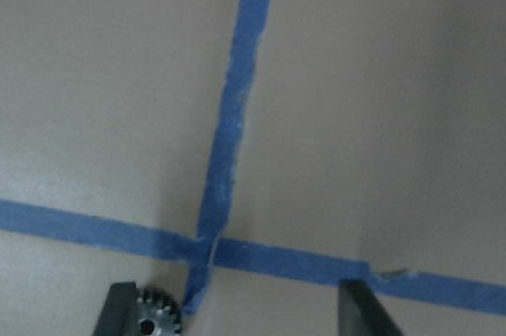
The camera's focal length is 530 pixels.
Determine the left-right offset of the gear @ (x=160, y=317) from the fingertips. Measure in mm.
left 24 millimeters
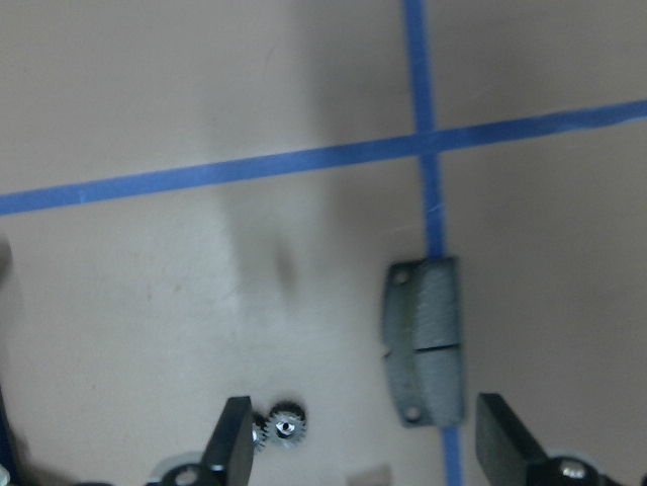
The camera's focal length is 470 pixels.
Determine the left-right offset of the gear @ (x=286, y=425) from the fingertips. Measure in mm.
left 35 millimeters
